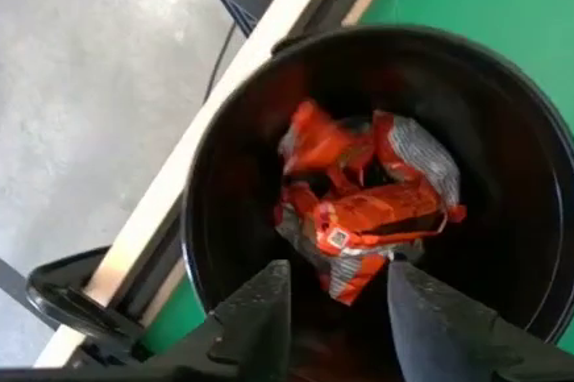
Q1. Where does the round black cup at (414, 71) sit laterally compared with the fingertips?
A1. 3.6 cm right

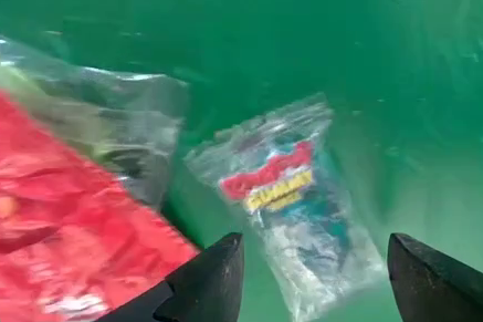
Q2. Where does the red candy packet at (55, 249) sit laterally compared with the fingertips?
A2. 7.9 cm left

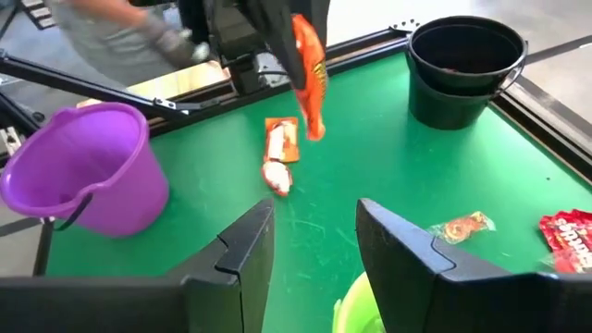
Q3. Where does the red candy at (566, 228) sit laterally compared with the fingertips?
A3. 30.5 cm right

